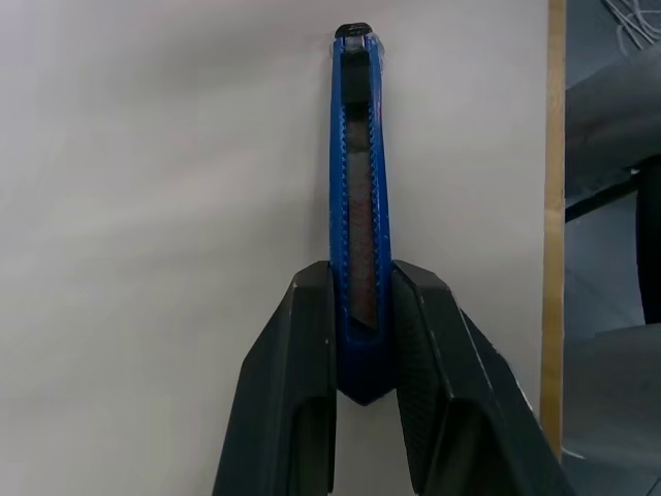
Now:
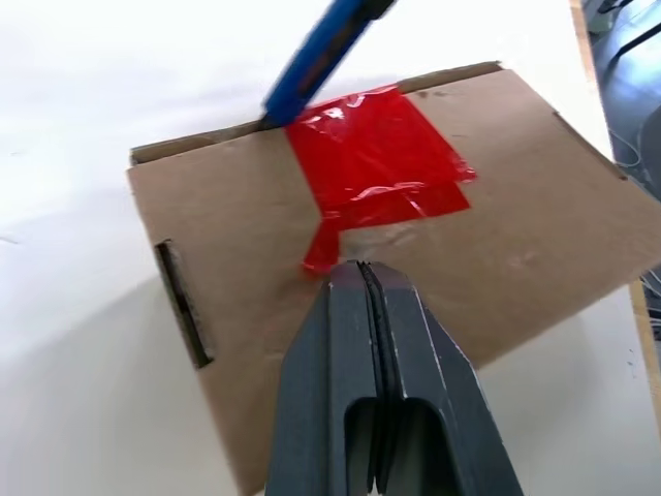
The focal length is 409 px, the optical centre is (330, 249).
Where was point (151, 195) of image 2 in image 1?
out of view
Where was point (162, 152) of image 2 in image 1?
out of view
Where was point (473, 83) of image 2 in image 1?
out of view
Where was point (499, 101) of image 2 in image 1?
out of view
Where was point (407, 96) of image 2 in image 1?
out of view
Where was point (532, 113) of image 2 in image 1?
out of view
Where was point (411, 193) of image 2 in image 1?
out of view
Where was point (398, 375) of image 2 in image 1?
on the gripper
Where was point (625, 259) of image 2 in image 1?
out of view
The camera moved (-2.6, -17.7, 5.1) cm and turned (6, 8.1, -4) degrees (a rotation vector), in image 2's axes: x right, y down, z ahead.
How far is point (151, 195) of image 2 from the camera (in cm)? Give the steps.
Same point in image 1: out of view, so can't triangulate
Depth ≈ 11.4 cm
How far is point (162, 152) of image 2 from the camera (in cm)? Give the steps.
Same point in image 1: out of view, so can't triangulate
Depth ≈ 12.3 cm
